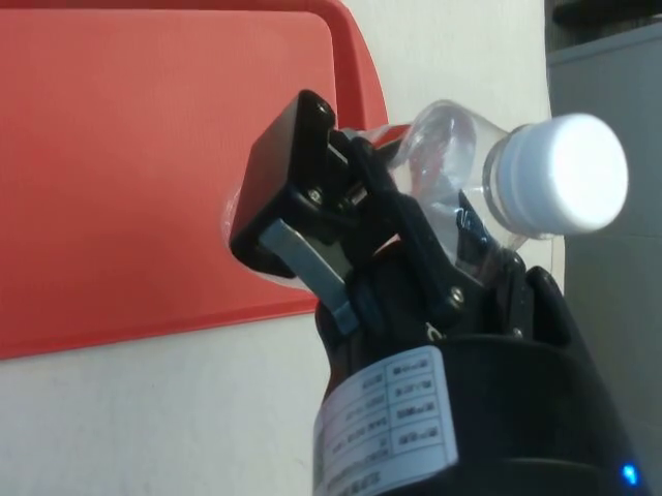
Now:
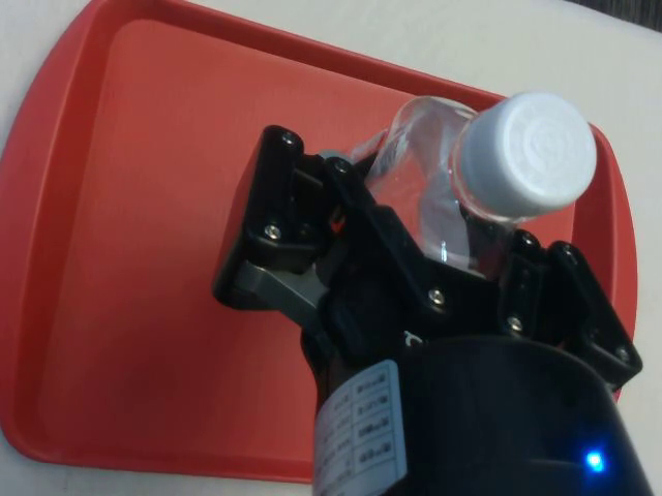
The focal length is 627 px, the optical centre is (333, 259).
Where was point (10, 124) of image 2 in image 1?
out of view
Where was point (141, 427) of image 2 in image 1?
[17, 326]
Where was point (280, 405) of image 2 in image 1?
[121, 287]
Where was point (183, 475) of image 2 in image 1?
[61, 351]
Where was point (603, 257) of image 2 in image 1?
[358, 113]
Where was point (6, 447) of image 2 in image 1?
out of view
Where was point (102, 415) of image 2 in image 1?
out of view
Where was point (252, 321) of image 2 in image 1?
[79, 232]
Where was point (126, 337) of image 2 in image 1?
out of view
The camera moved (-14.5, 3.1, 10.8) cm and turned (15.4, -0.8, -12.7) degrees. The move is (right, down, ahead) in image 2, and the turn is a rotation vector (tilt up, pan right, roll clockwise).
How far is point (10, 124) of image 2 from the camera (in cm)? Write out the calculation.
Same point in image 1: out of view, so can't triangulate
Estimated depth: about 33.7 cm
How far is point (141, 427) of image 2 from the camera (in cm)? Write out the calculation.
Same point in image 1: (17, 326)
Lens distortion: small
With the camera's turn undone = (17, 326) rotated by (-15.4, 0.8, 12.7) degrees = (-14, 427)
Shift in x = -14 - 141 = -155 px
Pixels from centre = -14 - 333 = -347 px
Depth = (focal length * move right - pixels from centre * move ahead) / shift = (627 * (-14.5) - (-347) * 10.8) / (-155) = (-9091.5 - (-3747.6)) / (-155) = -5343.9 / (-155) = 34.5 cm
